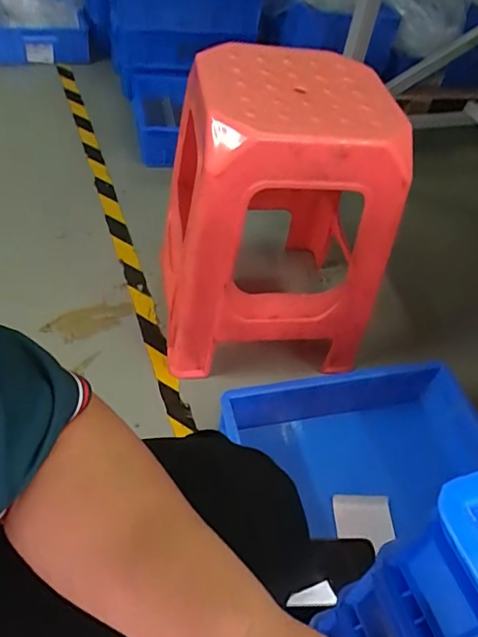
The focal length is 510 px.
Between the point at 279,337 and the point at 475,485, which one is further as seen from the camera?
the point at 279,337

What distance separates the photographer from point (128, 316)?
3.186 feet

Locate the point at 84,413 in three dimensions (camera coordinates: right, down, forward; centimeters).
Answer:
(-9.5, 5.8, 31.1)

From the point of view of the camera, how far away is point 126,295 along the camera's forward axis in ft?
3.326

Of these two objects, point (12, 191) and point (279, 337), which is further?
point (12, 191)

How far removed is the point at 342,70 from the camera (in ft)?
2.571

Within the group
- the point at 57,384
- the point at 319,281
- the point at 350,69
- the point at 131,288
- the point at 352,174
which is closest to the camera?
the point at 57,384

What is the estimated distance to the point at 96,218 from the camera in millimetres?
1108

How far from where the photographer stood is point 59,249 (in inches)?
42.26

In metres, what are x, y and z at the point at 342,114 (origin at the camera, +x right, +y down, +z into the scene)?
(0.146, -0.289, 0.723)

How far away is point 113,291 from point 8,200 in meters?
0.405

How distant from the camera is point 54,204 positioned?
3.853 feet

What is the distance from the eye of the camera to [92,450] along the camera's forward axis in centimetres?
29.5

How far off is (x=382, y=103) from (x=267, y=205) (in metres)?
0.381

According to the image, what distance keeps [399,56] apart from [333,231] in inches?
33.54

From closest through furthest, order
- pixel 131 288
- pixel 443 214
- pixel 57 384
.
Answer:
pixel 57 384 → pixel 131 288 → pixel 443 214

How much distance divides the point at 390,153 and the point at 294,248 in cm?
51.3

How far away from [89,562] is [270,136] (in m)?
0.508

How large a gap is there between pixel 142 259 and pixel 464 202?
4.152 ft

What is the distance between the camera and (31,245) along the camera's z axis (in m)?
1.207

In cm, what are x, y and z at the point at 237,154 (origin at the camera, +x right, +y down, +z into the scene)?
(-0.1, -20.9, 64.7)

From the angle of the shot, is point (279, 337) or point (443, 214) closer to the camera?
point (279, 337)

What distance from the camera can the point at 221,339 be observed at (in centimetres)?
84.5
